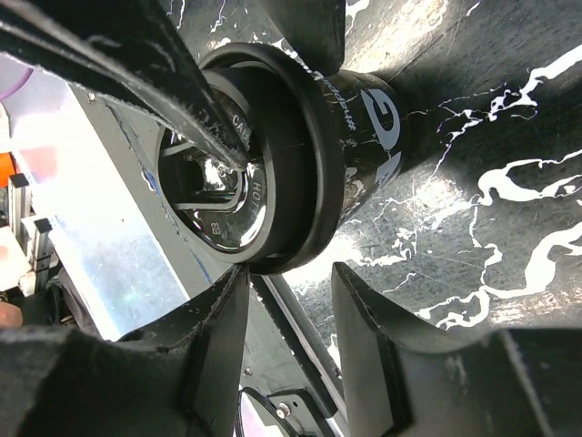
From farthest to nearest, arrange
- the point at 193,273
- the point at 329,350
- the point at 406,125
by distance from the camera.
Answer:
the point at 193,273 → the point at 329,350 → the point at 406,125

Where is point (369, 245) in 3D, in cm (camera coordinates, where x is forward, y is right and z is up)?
(23.4, 4.9, -1.5)

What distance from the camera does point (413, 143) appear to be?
0.193m

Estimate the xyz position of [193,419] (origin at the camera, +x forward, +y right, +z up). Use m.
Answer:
(0.068, -0.020, -0.038)

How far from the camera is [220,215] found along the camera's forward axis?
0.444ft

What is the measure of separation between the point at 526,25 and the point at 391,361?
6.24 inches

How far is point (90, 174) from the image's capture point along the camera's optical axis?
48.7 centimetres

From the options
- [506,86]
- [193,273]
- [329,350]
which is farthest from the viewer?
[193,273]

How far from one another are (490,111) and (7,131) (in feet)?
2.728

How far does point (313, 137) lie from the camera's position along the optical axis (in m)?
0.108

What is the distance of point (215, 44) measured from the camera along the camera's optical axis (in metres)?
0.263

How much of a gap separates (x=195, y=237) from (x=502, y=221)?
0.487 feet

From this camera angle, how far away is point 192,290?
15.94 inches

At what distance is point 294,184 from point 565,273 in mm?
144

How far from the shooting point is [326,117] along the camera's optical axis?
0.109 metres

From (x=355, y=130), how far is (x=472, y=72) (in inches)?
3.13

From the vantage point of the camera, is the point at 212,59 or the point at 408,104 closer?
the point at 212,59

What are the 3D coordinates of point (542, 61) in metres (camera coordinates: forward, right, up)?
(0.147, 0.103, 0.067)

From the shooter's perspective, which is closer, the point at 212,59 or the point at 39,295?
the point at 212,59

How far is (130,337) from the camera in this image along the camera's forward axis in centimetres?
7.3

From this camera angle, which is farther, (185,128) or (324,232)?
(324,232)

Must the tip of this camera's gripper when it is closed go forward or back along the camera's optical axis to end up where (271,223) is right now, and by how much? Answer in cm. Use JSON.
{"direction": "back", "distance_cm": 3.7}

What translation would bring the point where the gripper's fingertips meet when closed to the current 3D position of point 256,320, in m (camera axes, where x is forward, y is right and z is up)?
(0.195, -0.035, -0.076)

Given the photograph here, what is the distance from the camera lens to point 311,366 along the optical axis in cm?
32.3

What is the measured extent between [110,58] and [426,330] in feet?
0.259

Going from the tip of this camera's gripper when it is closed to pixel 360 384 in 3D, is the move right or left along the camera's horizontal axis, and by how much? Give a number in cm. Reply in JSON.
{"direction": "right", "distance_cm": 1.7}

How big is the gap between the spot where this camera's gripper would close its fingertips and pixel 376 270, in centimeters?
10.5
